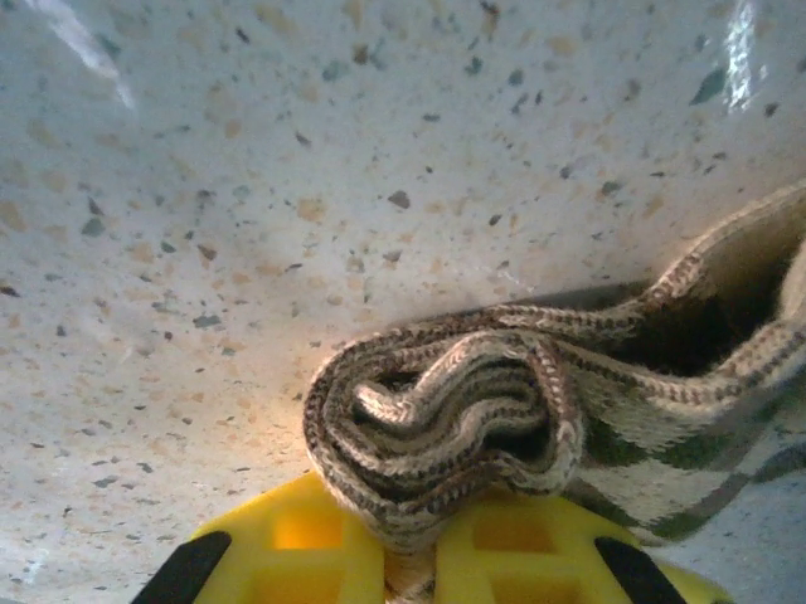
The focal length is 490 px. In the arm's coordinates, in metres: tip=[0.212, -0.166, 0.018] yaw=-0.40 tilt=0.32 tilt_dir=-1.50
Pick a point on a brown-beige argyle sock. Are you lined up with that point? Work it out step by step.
Brown-beige argyle sock: at (441, 415)
Where the gripper would land: (401, 431)
Gap right in the image ≈ 0.004 m
Gap up in the image ≈ 0.026 m
Image right, in the arm's axes = (cos(yaw), sin(yaw)) = (cos(-0.40), sin(-0.40)) = (0.921, -0.389)
Image up, in the arm's axes = (-sin(yaw), cos(yaw)) = (0.389, 0.921)
Move = gap right · image right + gap up · image up = 0.004 · (0.921, -0.389) + 0.026 · (0.389, 0.921) = (0.014, 0.022) m
New position = tip + move = (0.212, -0.166) + (0.014, 0.022) = (0.226, -0.144) m
Length of the move = √(0.014² + 0.022²) = 0.026 m
Lined up (within 0.02 m)? 0.026 ≥ 0.02, so no
